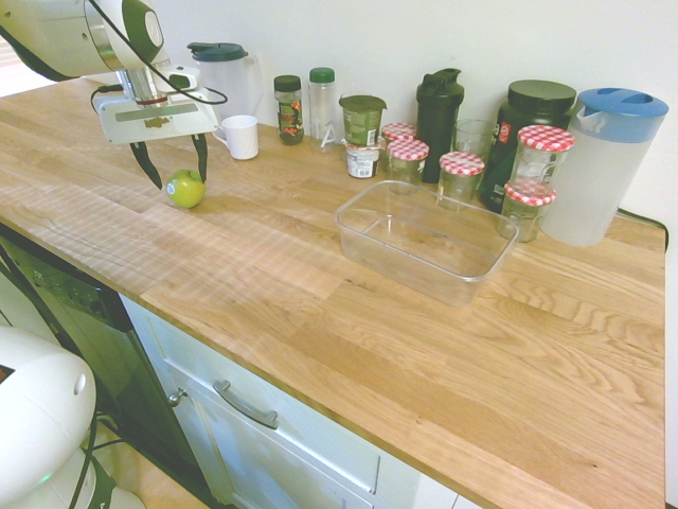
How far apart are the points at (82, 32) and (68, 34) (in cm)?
1.8
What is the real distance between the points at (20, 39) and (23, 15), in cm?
3.3
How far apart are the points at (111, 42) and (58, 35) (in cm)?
6.3
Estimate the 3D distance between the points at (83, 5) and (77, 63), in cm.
7.2
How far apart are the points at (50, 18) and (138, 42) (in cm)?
10.6
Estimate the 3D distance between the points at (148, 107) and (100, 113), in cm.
8.2
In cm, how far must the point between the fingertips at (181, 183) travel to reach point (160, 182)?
4.0
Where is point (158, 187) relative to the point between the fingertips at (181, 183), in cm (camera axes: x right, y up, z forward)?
-4.0, -0.8, -1.3
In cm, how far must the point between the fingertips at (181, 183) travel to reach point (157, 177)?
4.5
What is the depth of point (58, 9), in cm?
54.2
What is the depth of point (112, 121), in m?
0.720
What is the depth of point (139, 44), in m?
0.569
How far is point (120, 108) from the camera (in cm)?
71.1
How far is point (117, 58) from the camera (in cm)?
57.4
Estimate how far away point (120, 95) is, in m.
0.712
